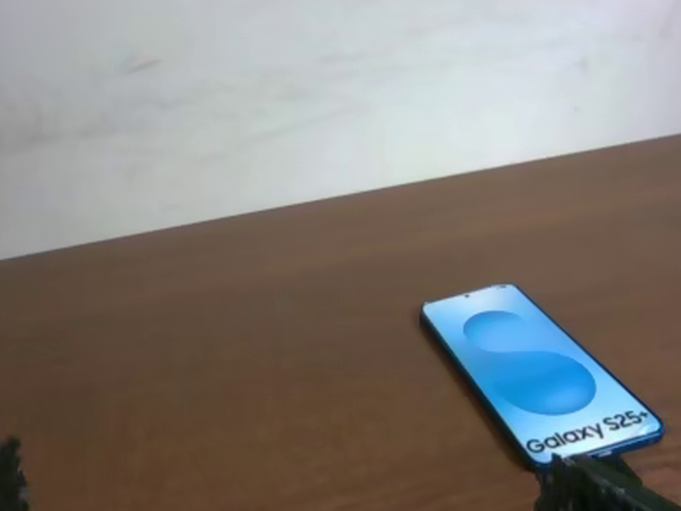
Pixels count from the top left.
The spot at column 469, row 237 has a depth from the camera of 52.9 cm.
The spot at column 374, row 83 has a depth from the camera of 59.5 cm.
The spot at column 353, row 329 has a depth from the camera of 42.2 cm.
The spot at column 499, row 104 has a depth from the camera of 63.5 cm.
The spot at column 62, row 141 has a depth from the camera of 55.2 cm.
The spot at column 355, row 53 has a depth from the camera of 57.8 cm.
